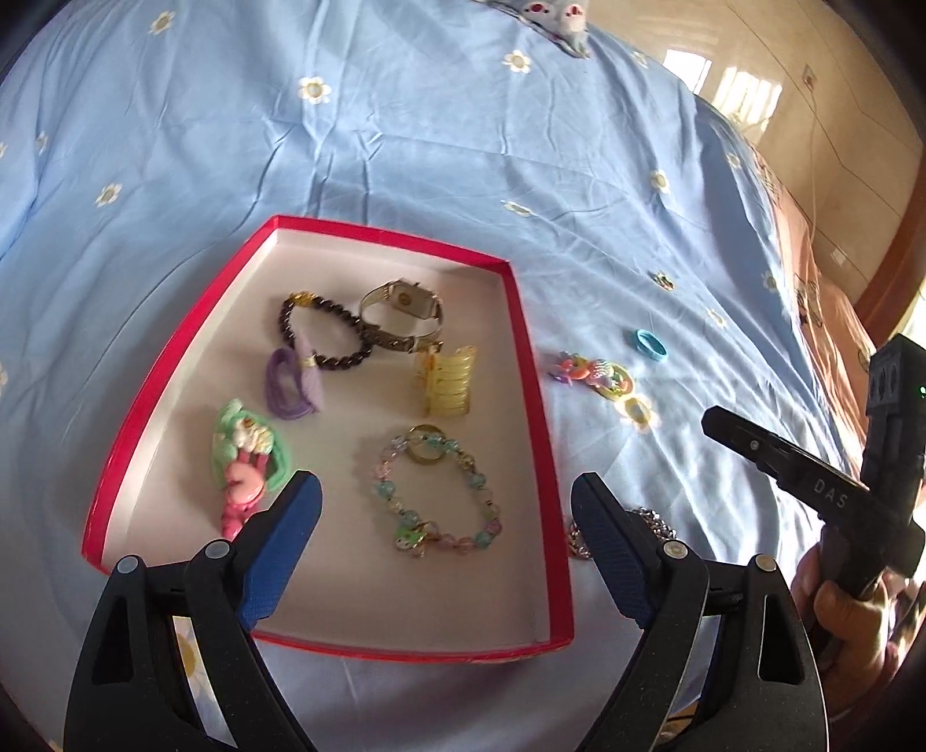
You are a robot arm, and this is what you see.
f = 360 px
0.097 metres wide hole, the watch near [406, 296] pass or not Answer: Yes.
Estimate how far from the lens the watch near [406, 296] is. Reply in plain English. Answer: Looking through the camera, the watch near [406, 296] is about 24.8 centimetres away.
